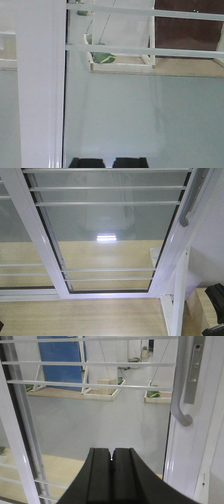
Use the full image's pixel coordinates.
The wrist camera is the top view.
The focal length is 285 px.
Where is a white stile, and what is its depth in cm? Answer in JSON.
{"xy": [41, 93], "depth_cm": 50.7}
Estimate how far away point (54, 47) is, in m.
0.474
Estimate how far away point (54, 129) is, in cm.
54.5
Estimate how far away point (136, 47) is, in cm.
51.2
